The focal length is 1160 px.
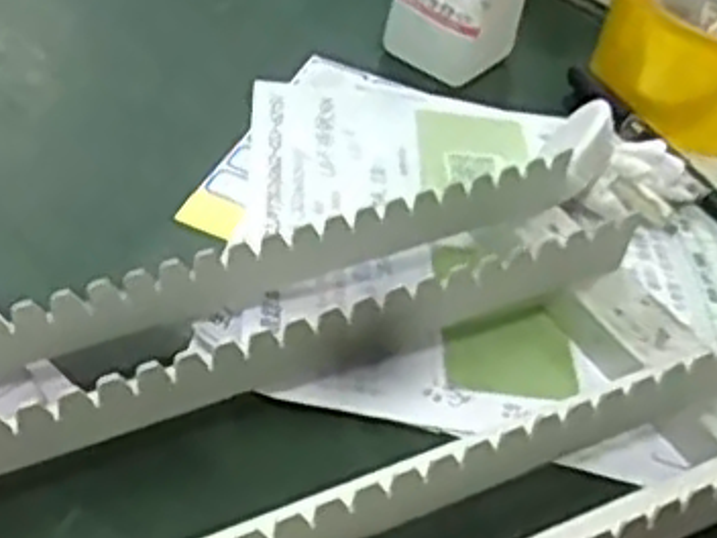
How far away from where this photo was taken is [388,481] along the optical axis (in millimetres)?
359

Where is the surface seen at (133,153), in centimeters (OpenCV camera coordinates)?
(-10.3, -5.3, 52.3)

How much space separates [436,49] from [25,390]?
0.946ft

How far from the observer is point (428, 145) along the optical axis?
556 mm

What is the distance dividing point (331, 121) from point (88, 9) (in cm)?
15.1

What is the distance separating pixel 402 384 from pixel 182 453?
0.089 meters

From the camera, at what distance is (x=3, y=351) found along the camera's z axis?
15.12 inches

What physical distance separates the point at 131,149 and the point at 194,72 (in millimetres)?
74

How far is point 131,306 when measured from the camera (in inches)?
15.99

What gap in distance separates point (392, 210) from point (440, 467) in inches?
4.85

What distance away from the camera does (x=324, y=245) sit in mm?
447

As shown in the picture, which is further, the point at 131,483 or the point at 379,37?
the point at 379,37

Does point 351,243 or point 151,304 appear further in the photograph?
point 351,243

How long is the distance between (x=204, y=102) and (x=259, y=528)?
0.278 metres

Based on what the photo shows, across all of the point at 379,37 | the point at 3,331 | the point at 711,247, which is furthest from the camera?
the point at 379,37

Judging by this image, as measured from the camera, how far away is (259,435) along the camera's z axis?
41.4cm

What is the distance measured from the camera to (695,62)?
22.32 inches

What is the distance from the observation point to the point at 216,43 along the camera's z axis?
595 mm

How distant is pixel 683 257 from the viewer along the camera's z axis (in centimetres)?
52.7

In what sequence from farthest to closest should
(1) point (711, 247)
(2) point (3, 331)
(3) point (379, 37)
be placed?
(3) point (379, 37) > (1) point (711, 247) > (2) point (3, 331)

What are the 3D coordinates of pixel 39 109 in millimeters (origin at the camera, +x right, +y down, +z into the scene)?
(-149, -75, 528)

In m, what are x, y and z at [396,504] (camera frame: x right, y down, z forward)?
(0.011, 0.072, 0.361)

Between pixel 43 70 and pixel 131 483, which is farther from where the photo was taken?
pixel 43 70
